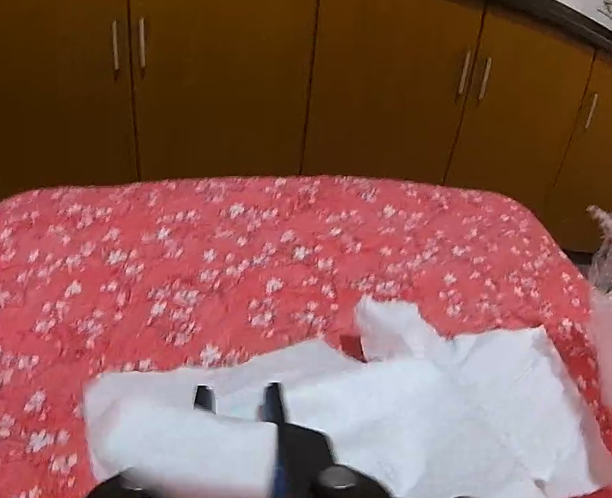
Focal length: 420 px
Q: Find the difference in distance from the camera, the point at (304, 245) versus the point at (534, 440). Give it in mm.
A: 113
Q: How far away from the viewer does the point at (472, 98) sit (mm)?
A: 906
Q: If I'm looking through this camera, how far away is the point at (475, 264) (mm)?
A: 316
